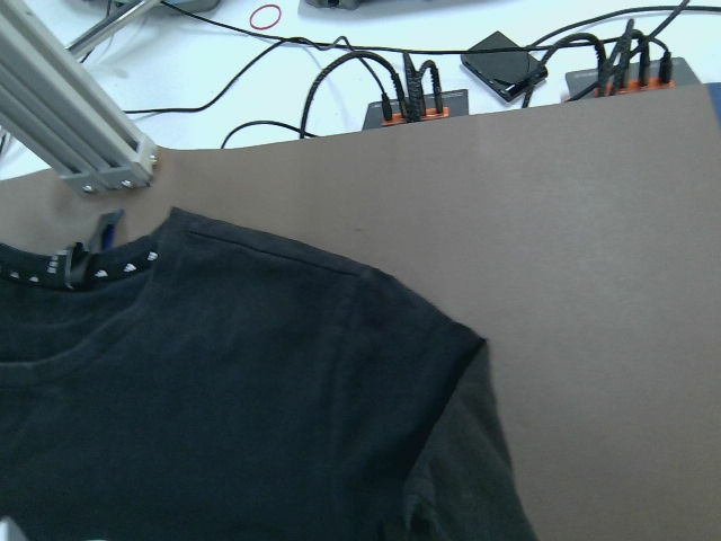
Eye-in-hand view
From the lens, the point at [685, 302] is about 26 centimetres away.
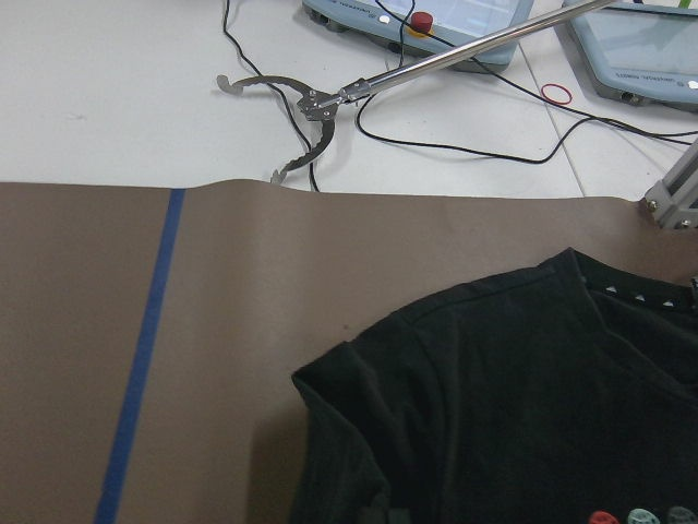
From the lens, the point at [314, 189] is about 53 centimetres away.
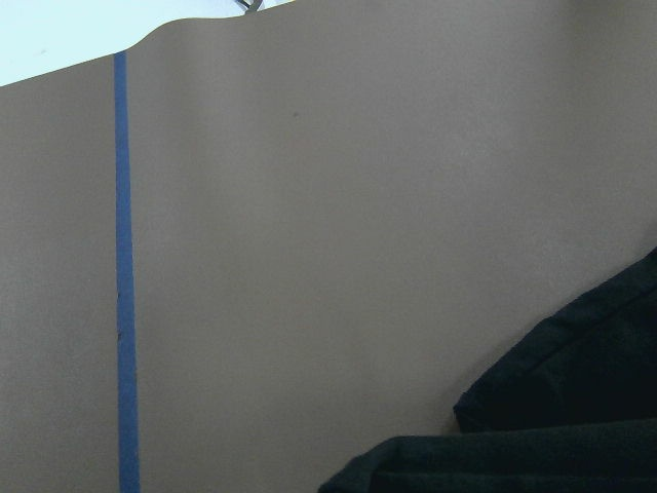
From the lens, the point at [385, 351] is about 24 centimetres away.
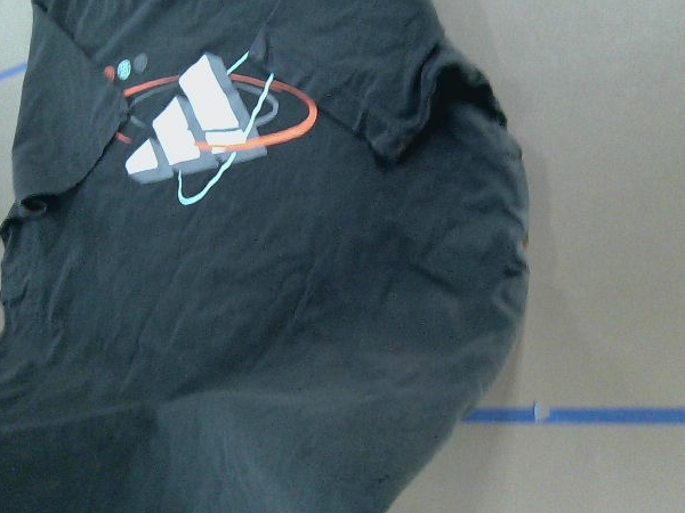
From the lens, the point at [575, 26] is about 37 centimetres away.
